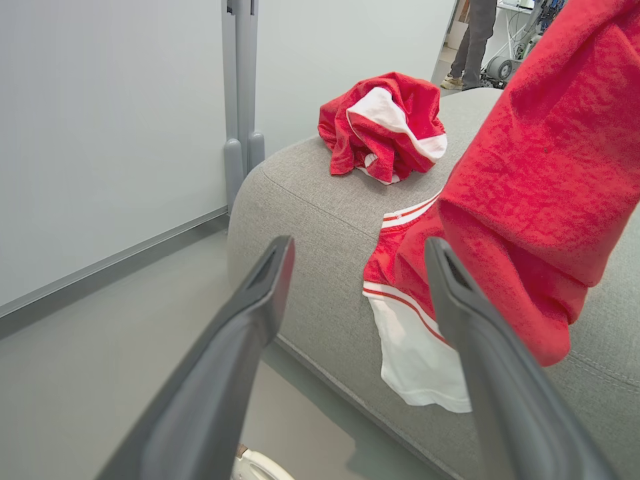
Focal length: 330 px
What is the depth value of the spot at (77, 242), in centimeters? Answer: approx. 55.1 cm
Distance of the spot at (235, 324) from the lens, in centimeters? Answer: approx. 7.3 cm
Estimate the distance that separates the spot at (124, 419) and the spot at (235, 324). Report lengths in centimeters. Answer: approx. 53.0 cm
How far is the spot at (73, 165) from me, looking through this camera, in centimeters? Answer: approx. 49.0 cm
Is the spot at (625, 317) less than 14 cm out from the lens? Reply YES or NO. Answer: NO
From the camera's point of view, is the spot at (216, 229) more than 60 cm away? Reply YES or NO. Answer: YES
